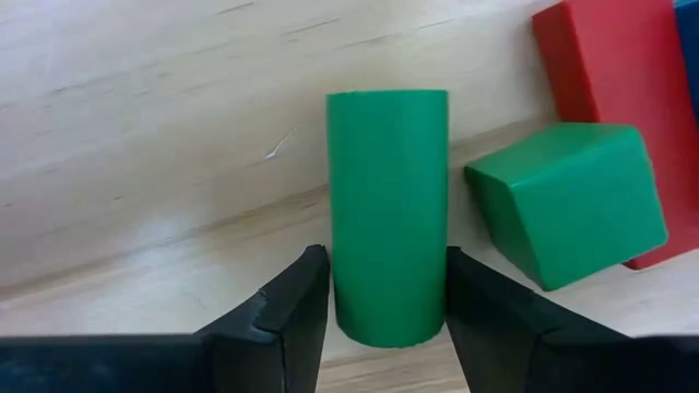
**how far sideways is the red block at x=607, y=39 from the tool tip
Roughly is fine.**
5 centimetres to the right, approximately.

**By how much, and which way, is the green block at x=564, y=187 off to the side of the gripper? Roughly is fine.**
It comes to 4 centimetres to the right.

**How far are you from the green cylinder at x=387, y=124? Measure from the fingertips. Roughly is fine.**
5 centimetres, roughly.

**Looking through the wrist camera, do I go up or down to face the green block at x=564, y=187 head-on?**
Camera frame says up.

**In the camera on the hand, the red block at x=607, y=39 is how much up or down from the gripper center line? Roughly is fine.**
About 6 centimetres up.

